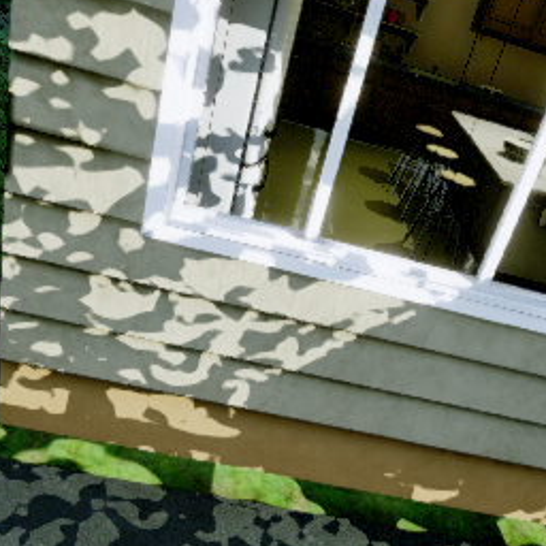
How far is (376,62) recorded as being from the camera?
24.7 ft

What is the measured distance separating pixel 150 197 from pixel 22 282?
0.65 m

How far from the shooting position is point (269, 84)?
2987 mm

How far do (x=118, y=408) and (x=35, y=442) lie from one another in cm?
39

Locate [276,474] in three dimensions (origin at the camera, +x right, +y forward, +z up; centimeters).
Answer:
(2, 323, -98)

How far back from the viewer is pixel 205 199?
3.21 meters

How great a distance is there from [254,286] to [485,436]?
4.27 feet

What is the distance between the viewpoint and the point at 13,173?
264 cm

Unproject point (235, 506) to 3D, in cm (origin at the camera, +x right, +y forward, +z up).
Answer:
(-16, 295, -104)

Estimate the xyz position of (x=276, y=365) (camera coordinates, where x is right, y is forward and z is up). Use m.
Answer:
(0.02, 2.93, -0.41)

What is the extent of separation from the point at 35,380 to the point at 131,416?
43cm

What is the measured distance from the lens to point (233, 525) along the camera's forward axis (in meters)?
2.85

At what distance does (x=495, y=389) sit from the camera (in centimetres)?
294

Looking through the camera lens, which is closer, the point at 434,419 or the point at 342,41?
the point at 434,419

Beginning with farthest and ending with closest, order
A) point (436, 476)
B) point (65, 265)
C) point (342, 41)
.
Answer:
1. point (342, 41)
2. point (436, 476)
3. point (65, 265)

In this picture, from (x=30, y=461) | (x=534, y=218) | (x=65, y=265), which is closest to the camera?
(x=65, y=265)

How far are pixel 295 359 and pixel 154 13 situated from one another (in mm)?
1403

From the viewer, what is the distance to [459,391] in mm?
2948

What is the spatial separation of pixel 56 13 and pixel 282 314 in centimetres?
131

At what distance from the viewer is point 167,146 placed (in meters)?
2.56

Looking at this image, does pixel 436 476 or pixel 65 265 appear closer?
pixel 65 265

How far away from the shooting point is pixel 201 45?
95.7 inches
